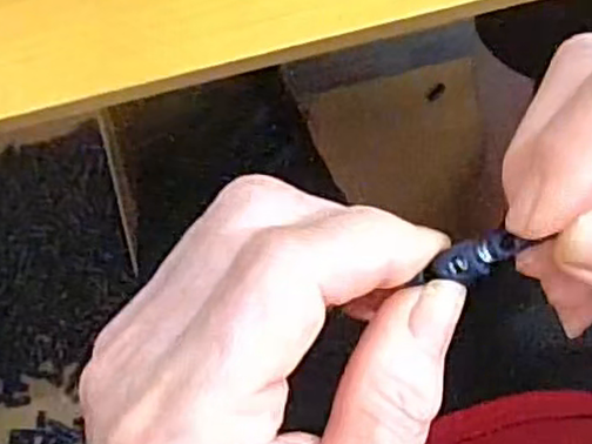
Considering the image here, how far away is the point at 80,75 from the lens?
336 millimetres

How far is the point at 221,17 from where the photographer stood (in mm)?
328

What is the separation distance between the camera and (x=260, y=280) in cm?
15.0

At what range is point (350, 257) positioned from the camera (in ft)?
0.52

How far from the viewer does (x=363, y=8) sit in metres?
0.32

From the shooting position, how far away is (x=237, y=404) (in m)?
0.15

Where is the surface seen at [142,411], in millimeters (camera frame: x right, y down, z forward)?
(-26, 34, 147)

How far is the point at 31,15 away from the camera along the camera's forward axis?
0.34 meters

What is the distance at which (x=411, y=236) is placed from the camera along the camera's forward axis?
0.557 ft

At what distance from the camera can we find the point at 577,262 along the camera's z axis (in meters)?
0.16
